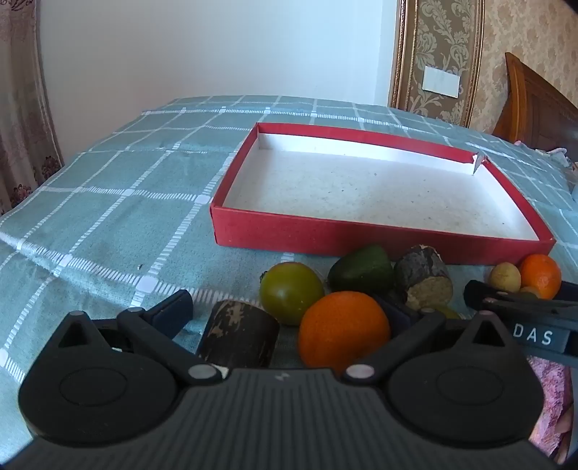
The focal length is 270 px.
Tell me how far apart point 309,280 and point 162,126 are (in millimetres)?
424

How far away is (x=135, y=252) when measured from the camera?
0.602ft

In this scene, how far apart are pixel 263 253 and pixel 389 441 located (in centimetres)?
15.5

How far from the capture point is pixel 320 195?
0.243m

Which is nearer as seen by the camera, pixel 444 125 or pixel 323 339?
pixel 323 339

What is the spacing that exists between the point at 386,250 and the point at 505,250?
0.366 ft

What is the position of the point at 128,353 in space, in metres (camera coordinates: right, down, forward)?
(-0.043, 0.035, 0.060)

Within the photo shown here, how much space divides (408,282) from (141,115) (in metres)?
0.604

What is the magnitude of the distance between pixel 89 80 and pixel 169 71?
0.979 ft

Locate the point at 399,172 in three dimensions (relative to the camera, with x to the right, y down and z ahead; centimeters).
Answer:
(13.8, -6.6, 29.0)

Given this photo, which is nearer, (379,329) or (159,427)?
(159,427)

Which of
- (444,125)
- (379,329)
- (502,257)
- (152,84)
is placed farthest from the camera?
(152,84)

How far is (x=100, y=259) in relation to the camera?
17.4 centimetres

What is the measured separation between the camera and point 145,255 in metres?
0.182

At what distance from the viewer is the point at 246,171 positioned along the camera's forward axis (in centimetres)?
25.9

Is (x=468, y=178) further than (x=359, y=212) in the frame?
Yes

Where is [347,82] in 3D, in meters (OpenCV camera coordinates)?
(0.222, -0.493, 0.794)

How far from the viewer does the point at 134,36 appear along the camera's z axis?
589mm

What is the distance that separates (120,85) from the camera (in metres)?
0.678

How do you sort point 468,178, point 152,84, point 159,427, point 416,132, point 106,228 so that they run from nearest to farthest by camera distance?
point 159,427
point 106,228
point 468,178
point 416,132
point 152,84

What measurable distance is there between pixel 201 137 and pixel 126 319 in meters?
0.334

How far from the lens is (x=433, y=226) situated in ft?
0.710

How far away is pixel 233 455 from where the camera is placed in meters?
0.035
